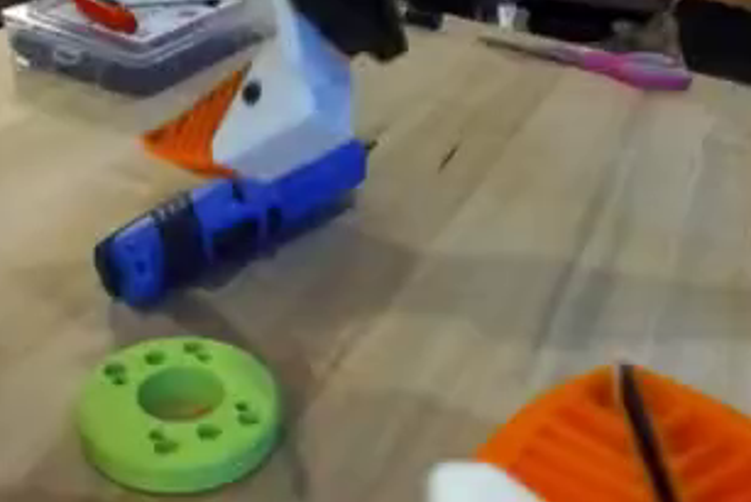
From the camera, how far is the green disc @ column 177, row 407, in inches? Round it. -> Approximately 16in.
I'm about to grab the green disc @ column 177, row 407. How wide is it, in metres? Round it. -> Approximately 0.09m.
